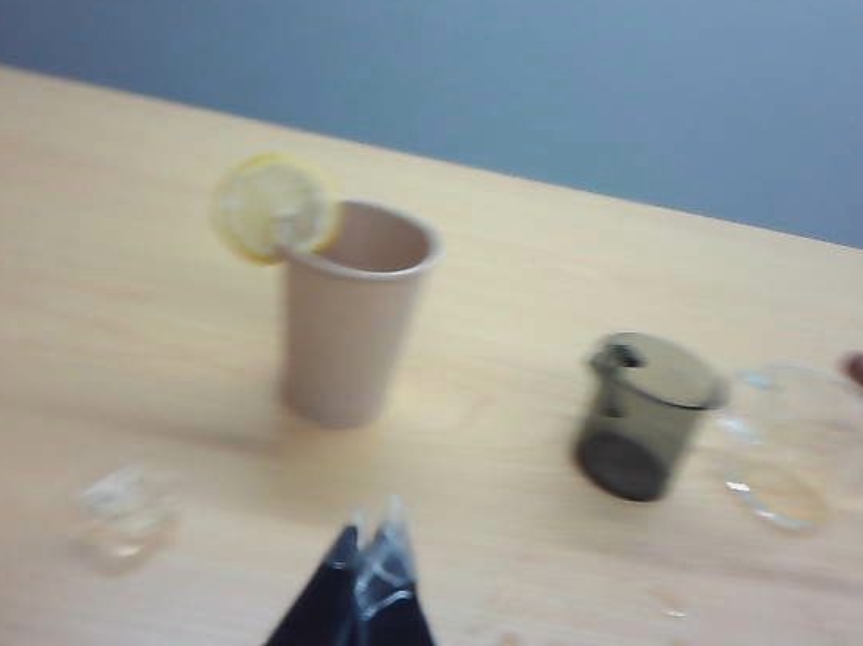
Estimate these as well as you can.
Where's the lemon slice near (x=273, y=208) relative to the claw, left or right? left
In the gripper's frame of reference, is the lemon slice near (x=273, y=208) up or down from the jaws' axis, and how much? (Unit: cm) 5.0 centimetres down
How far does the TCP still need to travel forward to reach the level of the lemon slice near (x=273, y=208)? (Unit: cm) roughly 22.3 centimetres
